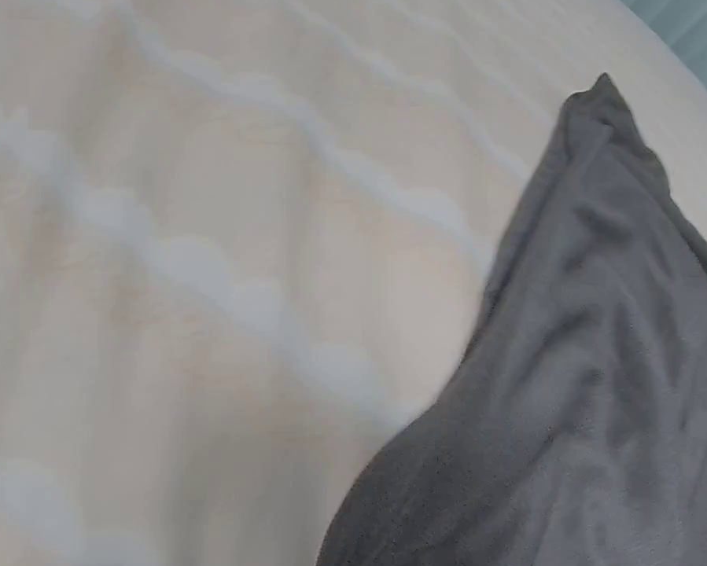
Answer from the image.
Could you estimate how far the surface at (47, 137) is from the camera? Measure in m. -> 0.116
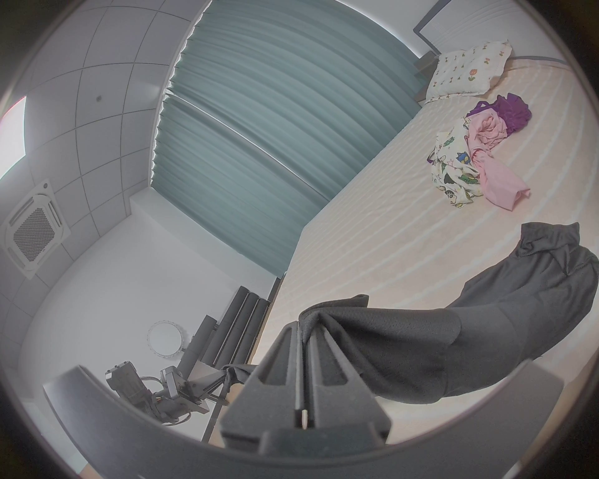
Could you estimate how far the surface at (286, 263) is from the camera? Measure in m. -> 2.577
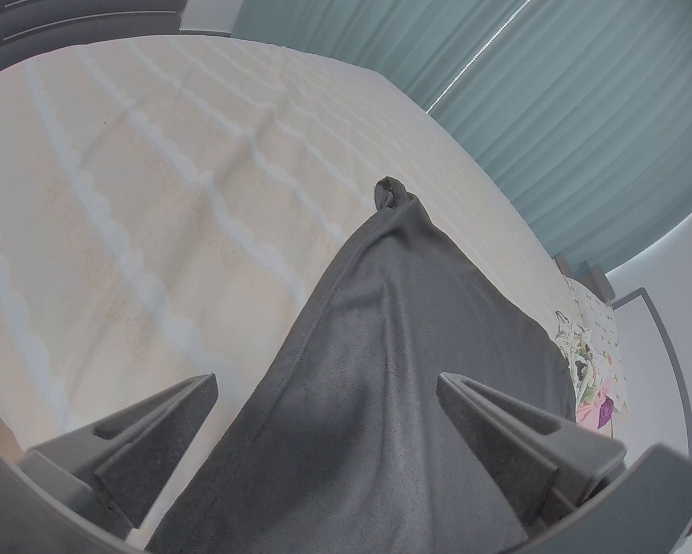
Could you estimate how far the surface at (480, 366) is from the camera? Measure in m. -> 0.243
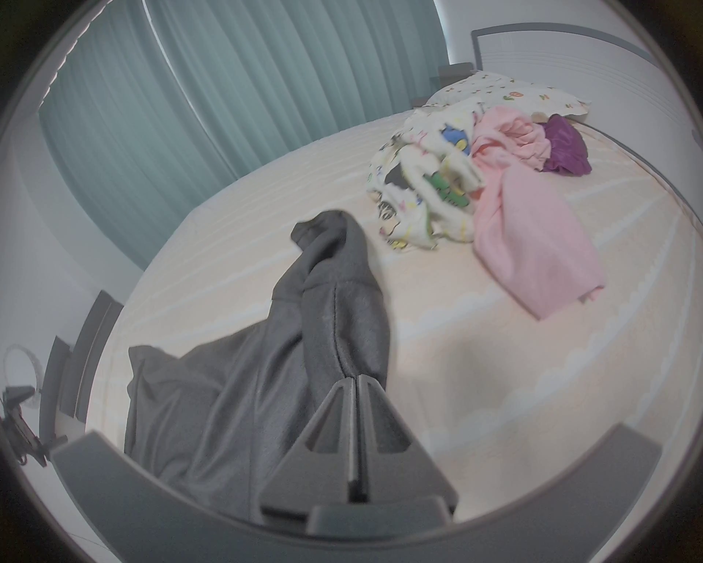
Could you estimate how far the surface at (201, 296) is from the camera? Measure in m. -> 0.256
